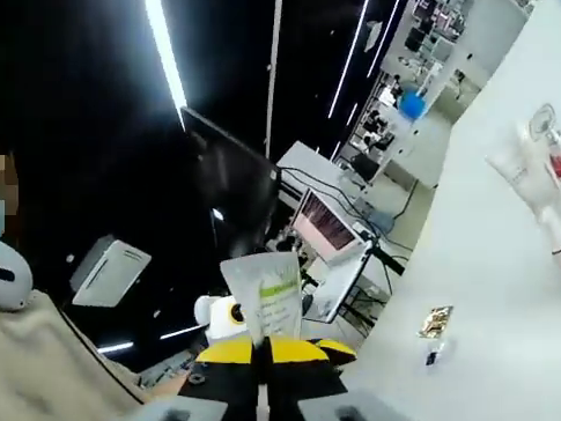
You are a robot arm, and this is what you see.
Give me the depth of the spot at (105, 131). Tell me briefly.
About 1.56 m.
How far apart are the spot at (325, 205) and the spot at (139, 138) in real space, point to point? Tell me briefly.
Best guess: 1.98 m.
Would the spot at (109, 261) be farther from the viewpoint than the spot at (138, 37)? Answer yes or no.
Yes
